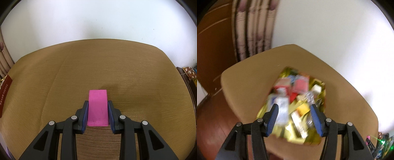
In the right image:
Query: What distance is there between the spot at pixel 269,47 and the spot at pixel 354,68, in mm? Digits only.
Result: 894
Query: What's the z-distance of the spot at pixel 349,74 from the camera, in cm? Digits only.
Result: 47.5
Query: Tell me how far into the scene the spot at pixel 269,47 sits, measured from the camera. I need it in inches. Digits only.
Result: 31.3
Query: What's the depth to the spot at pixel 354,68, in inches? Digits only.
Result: 16.5
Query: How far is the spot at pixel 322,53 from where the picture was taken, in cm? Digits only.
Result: 52.6
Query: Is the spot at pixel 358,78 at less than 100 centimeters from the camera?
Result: yep
